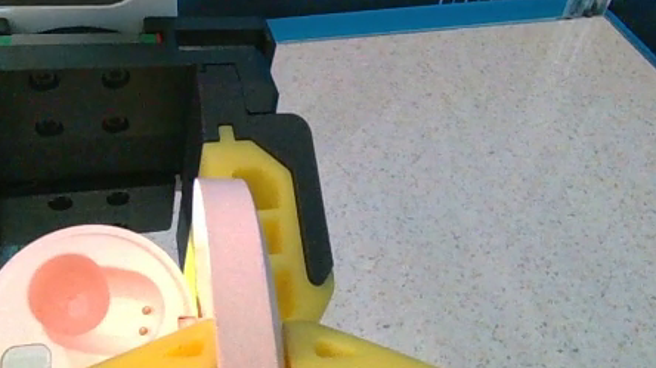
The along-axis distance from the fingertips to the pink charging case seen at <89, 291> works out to 1.6cm.
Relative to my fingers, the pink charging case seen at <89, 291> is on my left.
